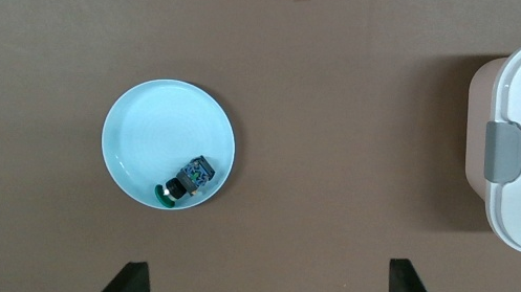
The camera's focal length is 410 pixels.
the blue plate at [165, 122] distance from fingertips (cm): 45.0
